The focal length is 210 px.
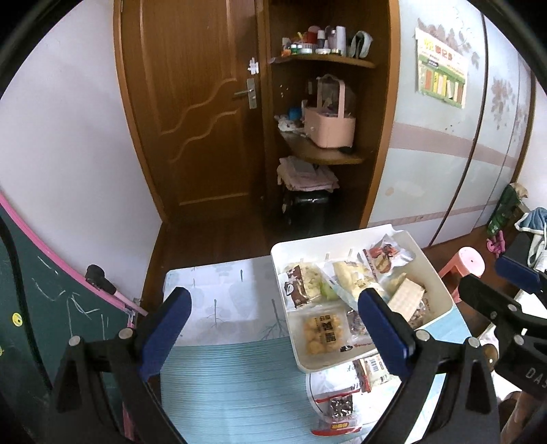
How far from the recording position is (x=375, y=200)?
34.97 inches

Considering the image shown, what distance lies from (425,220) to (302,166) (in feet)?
2.793

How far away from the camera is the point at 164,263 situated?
1.284m

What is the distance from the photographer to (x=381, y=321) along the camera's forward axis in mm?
80

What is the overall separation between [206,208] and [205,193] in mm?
125

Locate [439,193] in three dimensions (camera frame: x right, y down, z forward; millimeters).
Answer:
(990, -227, 937)

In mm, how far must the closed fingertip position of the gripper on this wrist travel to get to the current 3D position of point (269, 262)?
349

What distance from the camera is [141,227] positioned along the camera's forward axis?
46.09 inches

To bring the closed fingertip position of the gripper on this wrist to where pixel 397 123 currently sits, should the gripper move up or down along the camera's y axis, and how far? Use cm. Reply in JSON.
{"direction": "up", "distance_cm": 45.9}

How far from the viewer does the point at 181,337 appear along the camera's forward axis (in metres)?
0.344

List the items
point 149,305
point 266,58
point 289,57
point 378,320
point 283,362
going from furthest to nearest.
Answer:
1. point 149,305
2. point 266,58
3. point 289,57
4. point 283,362
5. point 378,320

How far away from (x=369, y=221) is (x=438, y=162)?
0.515 m

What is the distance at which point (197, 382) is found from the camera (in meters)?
0.282

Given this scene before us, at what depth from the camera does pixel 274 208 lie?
1.541 m

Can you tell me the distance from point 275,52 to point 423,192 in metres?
1.118

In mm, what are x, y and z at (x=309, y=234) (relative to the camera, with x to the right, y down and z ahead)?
(231, 16, 1280)

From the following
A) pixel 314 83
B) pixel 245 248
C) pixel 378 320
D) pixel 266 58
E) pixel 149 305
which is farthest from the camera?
pixel 245 248

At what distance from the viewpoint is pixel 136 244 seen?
1087 millimetres

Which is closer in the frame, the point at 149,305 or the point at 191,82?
the point at 191,82

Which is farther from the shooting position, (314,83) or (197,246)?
(197,246)

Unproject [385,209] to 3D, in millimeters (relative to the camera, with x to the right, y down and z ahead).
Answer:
(575, -111, 950)

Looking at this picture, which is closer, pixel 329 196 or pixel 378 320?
pixel 378 320

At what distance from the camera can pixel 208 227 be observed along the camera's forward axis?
5.004 ft

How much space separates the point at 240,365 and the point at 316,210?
3.192 ft

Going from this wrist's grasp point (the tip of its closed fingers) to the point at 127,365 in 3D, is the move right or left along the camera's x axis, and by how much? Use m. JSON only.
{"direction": "left", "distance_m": 0.048}

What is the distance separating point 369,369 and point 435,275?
22.2 cm

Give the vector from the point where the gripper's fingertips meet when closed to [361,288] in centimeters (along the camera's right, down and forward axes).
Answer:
(15.2, 6.1, 19.5)
